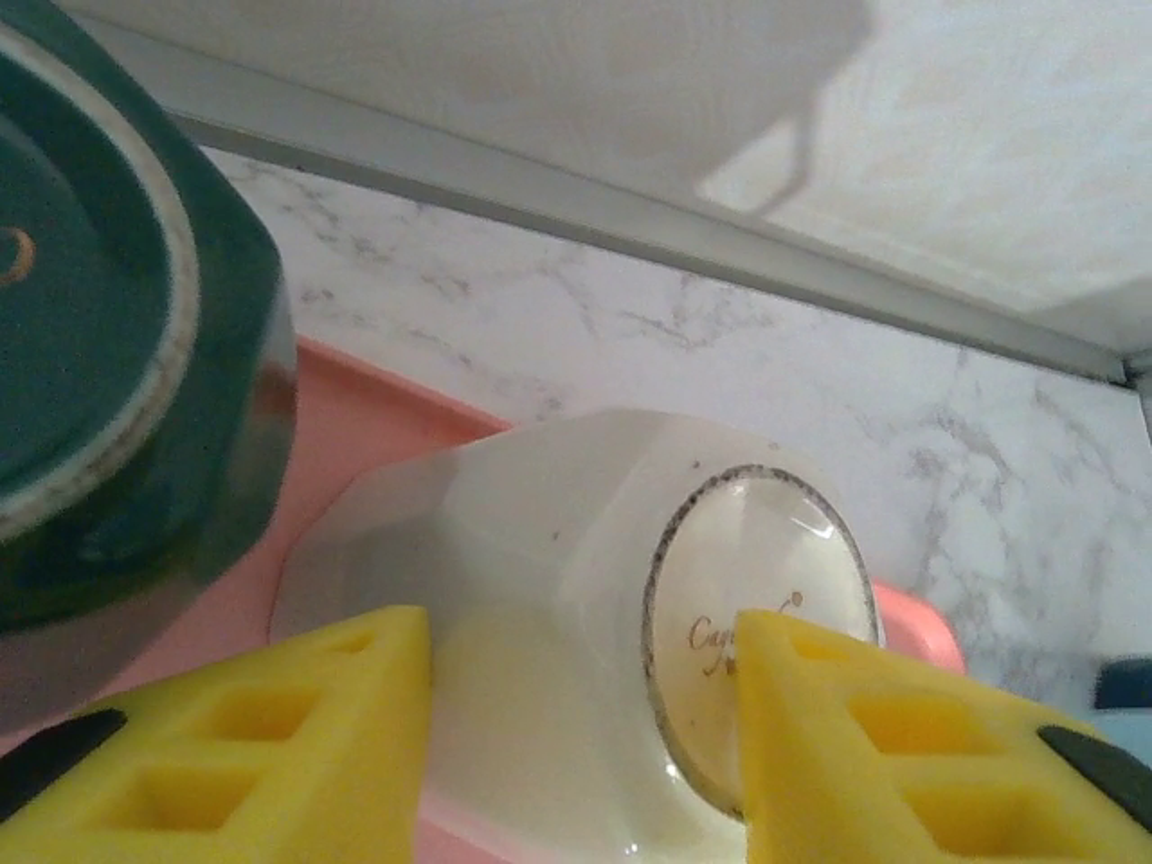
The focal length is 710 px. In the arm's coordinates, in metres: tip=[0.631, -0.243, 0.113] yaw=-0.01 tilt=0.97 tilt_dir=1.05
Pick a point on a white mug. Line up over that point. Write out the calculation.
White mug: pixel (542, 594)
Spot straight below the gripper: (580, 648)
Error right in the image ≈ -0.011 m
Error up in the image ≈ 0.006 m
Image right, in the arm's axes = (cos(yaw), sin(yaw)) = (cos(-0.01), sin(-0.01)) = (1.000, -0.010)
Image up, in the arm's axes = (-sin(yaw), cos(yaw)) = (0.010, 1.000)
Move = error right × image right + error up × image up = -0.011 × (1.000, -0.010) + 0.006 × (0.010, 1.000) = (-0.011, 0.006) m
Goal = tip + move = (0.631, -0.243) + (-0.011, 0.006) = (0.620, -0.237) m
Length of the move = √((-0.011)² + 0.006²) = 0.013 m
Lined up before moving (within 0.02 m)? 0.013 < 0.02, so yes
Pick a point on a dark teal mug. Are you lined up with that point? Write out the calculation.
Dark teal mug: pixel (108, 324)
Spot straight below the gripper: (580, 648)
Error right in the image ≈ -0.059 m
Error up in the image ≈ 0.025 m
Image right, in the arm's axes = (cos(yaw), sin(yaw)) = (cos(-0.01), sin(-0.01)) = (1.000, -0.010)
Image up, in the arm's axes = (-sin(yaw), cos(yaw)) = (0.010, 1.000)
Move = error right × image right + error up × image up = -0.059 × (1.000, -0.010) + 0.025 × (0.010, 1.000) = (-0.059, 0.026) m
Goal = tip + move = (0.631, -0.243) + (-0.059, 0.026) = (0.572, -0.217) m
Length of the move = √((-0.059)² + 0.026²) = 0.064 m
Lined up (within 0.02 m)? 0.064 ≥ 0.02, so no
